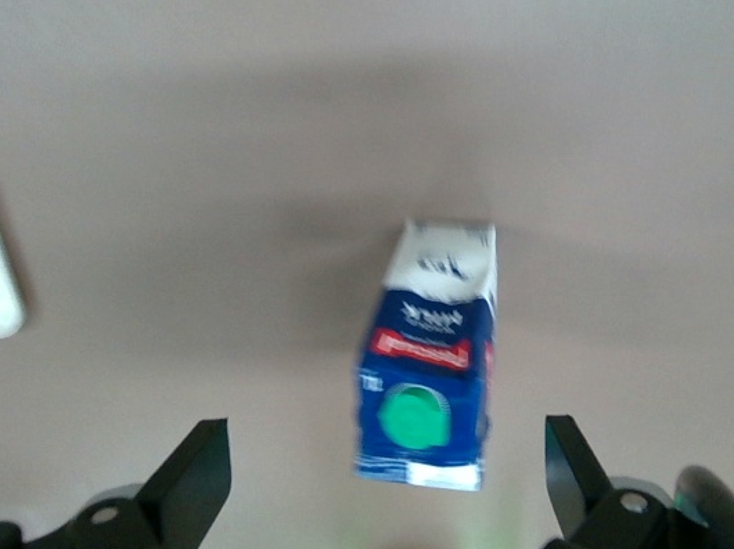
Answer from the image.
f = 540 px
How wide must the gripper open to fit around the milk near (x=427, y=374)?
Approx. 78 mm.
